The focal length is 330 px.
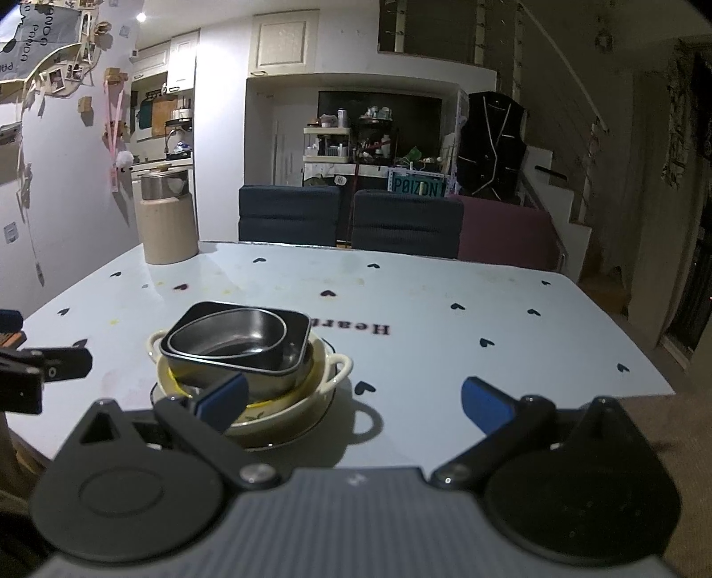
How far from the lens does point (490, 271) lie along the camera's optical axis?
0.763 m

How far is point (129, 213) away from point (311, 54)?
156.7 cm

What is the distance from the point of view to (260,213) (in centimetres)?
117.8

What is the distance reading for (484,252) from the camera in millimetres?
2018

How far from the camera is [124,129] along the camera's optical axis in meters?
1.032

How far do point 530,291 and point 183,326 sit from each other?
0.672 metres

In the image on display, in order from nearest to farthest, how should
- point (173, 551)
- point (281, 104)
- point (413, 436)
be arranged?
1. point (173, 551)
2. point (413, 436)
3. point (281, 104)

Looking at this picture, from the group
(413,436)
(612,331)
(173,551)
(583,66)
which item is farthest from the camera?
(583,66)

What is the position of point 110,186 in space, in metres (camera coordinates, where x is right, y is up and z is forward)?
(-1.089, 0.513, 1.072)

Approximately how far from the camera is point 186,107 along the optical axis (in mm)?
2173

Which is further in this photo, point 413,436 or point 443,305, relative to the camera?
point 443,305

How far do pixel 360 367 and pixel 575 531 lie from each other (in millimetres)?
383

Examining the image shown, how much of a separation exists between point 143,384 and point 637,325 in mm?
3350

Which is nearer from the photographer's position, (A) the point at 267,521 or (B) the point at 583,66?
(A) the point at 267,521

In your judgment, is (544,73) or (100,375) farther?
(544,73)

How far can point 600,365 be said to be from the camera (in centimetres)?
41.8

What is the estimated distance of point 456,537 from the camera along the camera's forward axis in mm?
39

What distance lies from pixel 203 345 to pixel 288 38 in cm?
235.6

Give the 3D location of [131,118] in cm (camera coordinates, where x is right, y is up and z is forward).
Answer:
(-244.9, 199.4, 250.7)

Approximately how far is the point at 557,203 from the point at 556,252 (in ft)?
1.266

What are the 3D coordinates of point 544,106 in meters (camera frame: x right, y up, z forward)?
(1.300, 1.379, 1.738)

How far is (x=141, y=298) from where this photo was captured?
535 mm

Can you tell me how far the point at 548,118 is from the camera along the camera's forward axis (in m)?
1.773
